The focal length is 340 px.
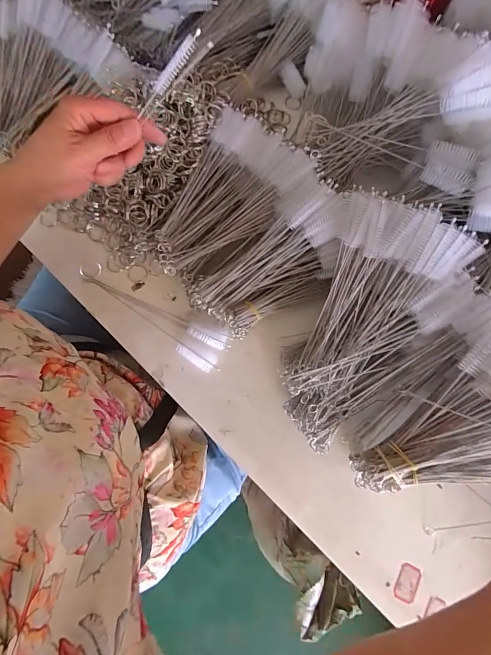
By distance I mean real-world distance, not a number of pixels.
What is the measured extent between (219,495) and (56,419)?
30.7 cm

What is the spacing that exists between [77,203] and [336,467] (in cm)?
46.8

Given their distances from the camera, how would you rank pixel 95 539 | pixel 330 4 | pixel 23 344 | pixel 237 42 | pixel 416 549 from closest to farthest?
pixel 95 539
pixel 23 344
pixel 416 549
pixel 330 4
pixel 237 42

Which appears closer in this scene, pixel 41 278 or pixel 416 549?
pixel 416 549

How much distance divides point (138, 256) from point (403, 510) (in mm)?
448

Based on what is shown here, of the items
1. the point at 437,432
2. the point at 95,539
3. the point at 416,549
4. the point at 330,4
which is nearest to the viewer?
the point at 95,539

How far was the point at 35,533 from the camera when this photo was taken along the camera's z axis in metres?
0.175

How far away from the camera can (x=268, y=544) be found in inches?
36.25

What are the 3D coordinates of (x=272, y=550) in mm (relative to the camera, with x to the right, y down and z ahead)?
(72, 594, 897)

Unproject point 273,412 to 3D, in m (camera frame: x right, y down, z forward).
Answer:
(0.033, 0.102, 0.406)

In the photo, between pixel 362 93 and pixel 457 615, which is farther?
pixel 362 93

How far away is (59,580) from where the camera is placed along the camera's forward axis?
182 mm

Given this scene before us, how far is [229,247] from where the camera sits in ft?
1.358

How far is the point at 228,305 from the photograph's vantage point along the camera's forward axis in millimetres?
411

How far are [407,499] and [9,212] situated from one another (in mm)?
513

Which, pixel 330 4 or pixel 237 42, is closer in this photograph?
pixel 330 4

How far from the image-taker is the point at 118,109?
0.287 m

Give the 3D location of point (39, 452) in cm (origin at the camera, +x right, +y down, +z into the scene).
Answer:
(-12.6, 7.6, 20.6)

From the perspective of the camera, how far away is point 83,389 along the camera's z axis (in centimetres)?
27.1

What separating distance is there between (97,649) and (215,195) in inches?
16.43

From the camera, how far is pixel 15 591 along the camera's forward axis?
15.2 centimetres

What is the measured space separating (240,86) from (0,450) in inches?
20.46

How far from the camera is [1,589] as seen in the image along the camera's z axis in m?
0.150
